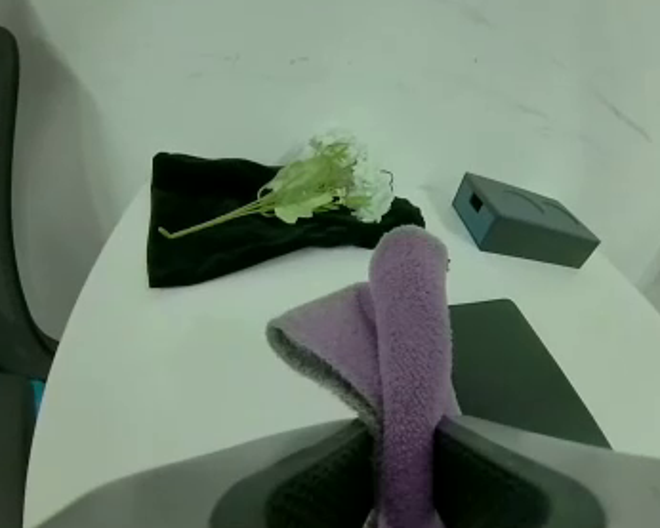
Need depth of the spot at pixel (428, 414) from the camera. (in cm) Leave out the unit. 8.4
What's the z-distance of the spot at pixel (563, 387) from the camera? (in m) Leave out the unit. 0.201
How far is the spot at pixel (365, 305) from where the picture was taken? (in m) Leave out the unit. 0.106
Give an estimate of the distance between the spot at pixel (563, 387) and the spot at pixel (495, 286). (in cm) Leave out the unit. 15.9
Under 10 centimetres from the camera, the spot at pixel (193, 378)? nope
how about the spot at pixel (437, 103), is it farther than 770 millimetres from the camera nope
